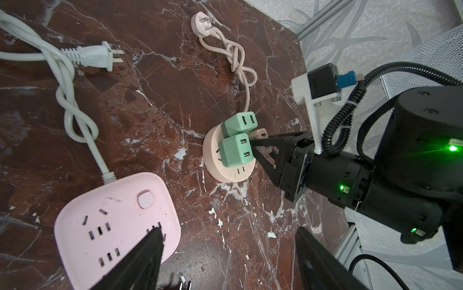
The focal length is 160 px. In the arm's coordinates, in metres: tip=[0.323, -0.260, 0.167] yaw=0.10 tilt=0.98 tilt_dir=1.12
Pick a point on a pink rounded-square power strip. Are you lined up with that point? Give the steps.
Pink rounded-square power strip: pixel (106, 220)
Spot straight below the gripper: (161, 221)
Error right in the picture: about -0.053 m
Error up in the picture: about 0.004 m
Picture right, in the arm's axes = (cos(yaw), sin(yaw)) = (cos(0.10), sin(0.10)) = (0.995, 0.100)
Picture up, in the arm's axes = (-sin(yaw), cos(yaw)) = (-0.100, 0.995)
Move = error right * picture right + error up * picture up = -0.053 * (0.995, 0.100) + 0.004 * (-0.100, 0.995) = (-0.053, -0.001) m
Goal = tip + move = (0.323, -0.260) + (-0.053, -0.001) = (0.270, -0.261) m
Distance to move = sqrt((-0.053)^2 + (-0.001)^2) = 0.053 m
Lined up (within 0.02 m)? 0.053 >= 0.02, so no
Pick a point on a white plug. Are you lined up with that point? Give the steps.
White plug: pixel (95, 55)
Spot straight below the gripper: (161, 221)
Error right in the picture: about -0.094 m
Error up in the picture: about 0.167 m
Picture right, in the arm's axes = (cos(yaw), sin(yaw)) = (cos(0.10), sin(0.10)) = (0.995, 0.100)
Picture up, in the arm's axes = (-sin(yaw), cos(yaw)) = (-0.100, 0.995)
Move = error right * picture right + error up * picture up = -0.094 * (0.995, 0.100) + 0.167 * (-0.100, 0.995) = (-0.110, 0.157) m
Goal = tip + move = (0.323, -0.260) + (-0.110, 0.157) = (0.213, -0.103) m
Distance to move = sqrt((-0.110)^2 + 0.157^2) = 0.192 m
Lined up (within 0.02 m)? 0.192 >= 0.02, so no
